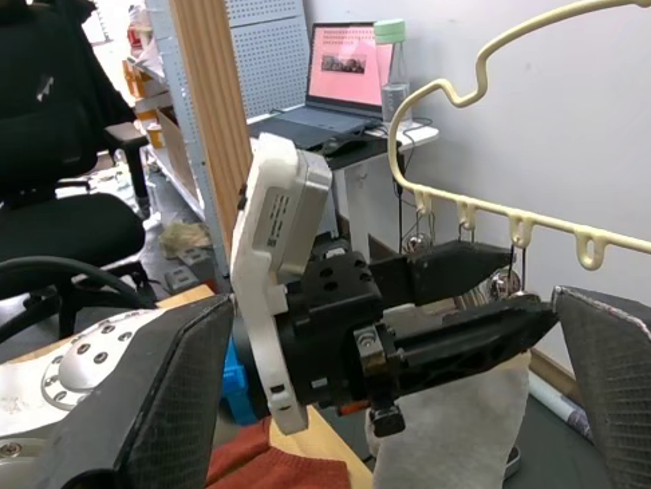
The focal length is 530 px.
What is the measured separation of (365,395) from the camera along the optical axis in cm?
21.8

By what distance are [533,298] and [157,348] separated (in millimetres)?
194

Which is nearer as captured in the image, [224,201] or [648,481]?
[648,481]

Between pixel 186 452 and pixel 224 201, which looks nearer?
pixel 186 452

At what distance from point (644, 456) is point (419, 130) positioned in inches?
47.93

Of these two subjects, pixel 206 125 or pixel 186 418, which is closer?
pixel 186 418

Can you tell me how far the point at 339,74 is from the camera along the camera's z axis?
1.446 meters

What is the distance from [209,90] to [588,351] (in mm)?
477

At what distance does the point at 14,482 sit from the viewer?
19.5cm

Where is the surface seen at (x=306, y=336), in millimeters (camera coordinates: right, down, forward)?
(-8, 37, 211)

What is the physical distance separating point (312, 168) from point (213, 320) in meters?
0.109

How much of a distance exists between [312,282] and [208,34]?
35.5 cm

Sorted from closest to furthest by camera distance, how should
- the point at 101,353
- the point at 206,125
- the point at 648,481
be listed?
the point at 648,481, the point at 101,353, the point at 206,125

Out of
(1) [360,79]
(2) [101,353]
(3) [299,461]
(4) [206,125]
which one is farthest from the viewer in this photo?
(1) [360,79]

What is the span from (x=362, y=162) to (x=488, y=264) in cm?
86.3

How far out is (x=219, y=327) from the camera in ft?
0.330

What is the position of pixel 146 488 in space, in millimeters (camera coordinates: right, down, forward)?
(-22, 30, 65)

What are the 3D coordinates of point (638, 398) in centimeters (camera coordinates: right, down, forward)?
(4.7, 2.3, 7.5)

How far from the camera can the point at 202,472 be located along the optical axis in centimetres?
8.6

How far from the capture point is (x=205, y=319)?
94 millimetres

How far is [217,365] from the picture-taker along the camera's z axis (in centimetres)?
9.9

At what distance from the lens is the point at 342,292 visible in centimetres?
21.9

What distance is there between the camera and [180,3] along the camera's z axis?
0.477 meters
